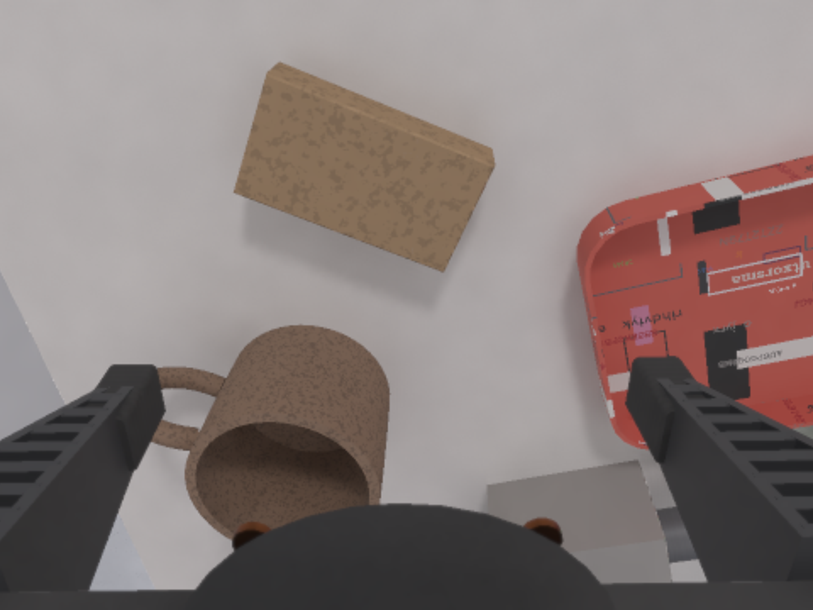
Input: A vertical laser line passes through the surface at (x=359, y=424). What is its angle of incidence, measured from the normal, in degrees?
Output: 90
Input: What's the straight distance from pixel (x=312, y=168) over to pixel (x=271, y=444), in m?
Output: 0.154
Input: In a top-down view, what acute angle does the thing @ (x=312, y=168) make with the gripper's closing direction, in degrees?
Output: 22
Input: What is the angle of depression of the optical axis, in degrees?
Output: 60
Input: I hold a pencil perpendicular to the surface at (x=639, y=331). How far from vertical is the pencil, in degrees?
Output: 0
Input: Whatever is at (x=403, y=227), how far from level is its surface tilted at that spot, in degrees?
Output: 0
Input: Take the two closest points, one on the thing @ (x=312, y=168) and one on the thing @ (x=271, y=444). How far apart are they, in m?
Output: 0.057
